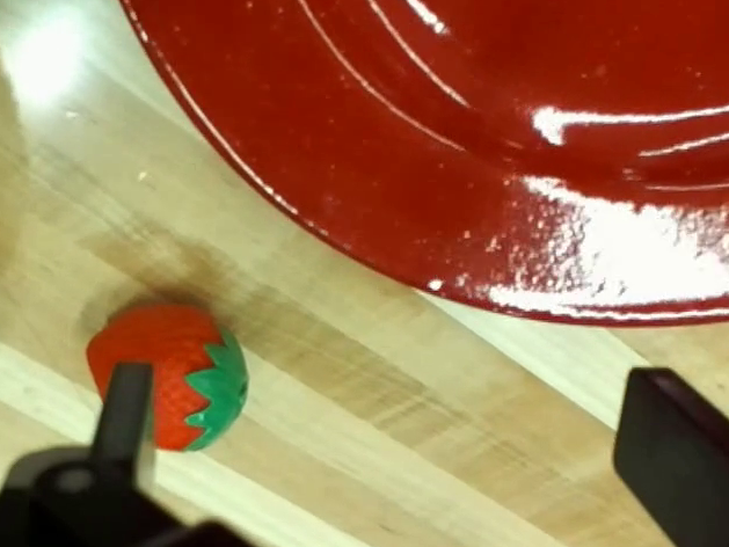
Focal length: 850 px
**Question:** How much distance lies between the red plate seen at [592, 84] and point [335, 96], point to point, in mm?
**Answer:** I get 63 mm.

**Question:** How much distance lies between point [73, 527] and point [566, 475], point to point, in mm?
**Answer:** I get 239 mm.

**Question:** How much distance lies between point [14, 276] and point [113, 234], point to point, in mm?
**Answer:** I get 37 mm.

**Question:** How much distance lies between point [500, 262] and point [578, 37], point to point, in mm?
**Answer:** I get 56 mm.

